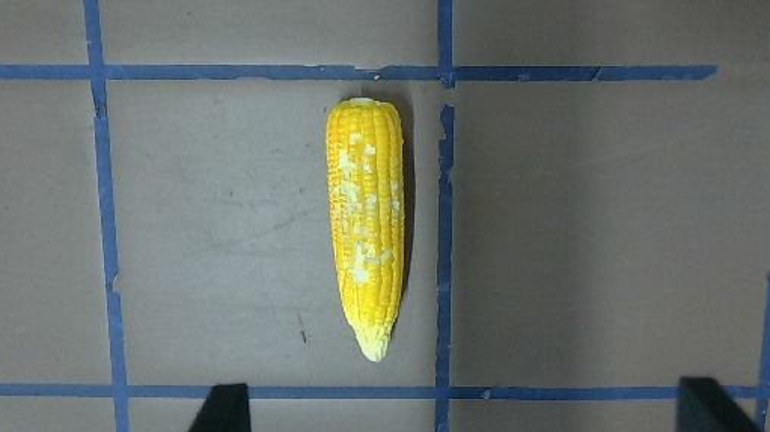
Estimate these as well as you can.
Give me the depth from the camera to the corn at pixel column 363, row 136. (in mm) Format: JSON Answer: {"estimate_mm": 445}
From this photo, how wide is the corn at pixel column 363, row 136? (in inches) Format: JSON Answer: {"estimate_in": 1.8}
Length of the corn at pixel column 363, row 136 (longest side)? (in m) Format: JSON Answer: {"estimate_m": 0.185}
